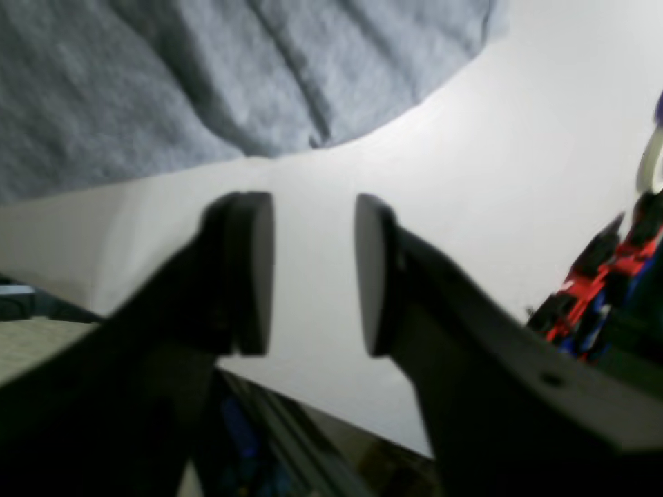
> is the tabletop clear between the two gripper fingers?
Yes, there's only bare white surface between the fingers.
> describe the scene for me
A wrist-camera view looks down at a white tabletop, with two dark gripper fingers reaching in from the bottom. A crumpled grey cloth lies across the top left of the table. Past the table's edges there are dark, cluttered areas, with red, black and blue parts visible on the right.
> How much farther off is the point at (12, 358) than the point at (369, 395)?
43.4 centimetres
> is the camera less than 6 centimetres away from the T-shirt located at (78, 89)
no
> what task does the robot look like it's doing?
Probably handling or folding a grey cloth
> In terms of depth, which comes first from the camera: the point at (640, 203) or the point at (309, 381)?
the point at (309, 381)
